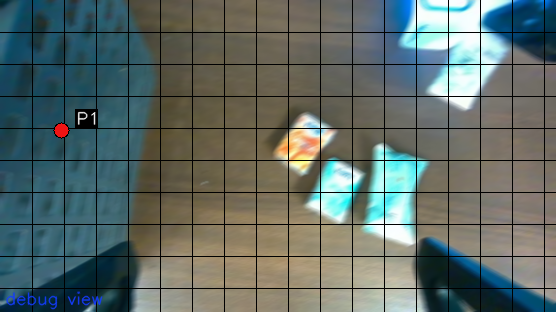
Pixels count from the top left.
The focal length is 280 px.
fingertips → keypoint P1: 219 millimetres
